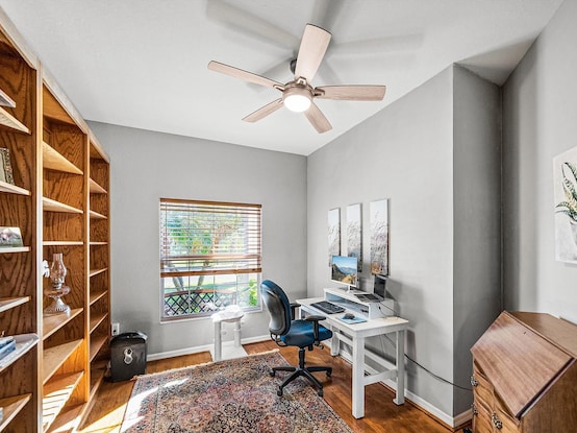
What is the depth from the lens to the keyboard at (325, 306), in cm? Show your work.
Edges: (310, 305), (344, 311)
Actual size parallel to the image plane ≈ 37.1 cm
Size in pixels = √((344 − 310)² + (311 − 305)²) = 35 px
Focal length ≈ 280 px
Depth = focal length × actual size ÷ size in pixels = 280 × 37.1 ÷ 35 = 296.8 cm
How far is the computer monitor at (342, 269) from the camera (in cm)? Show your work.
Edges: (348, 256), (348, 287)
Actual size parallel to the image plane ≈ 34.1 cm
Size in pixels = 287 − 256 = 31 px
Depth = focal length × actual size ÷ size in pixels = 280 × 34.1 ÷ 31 = 308.0 cm
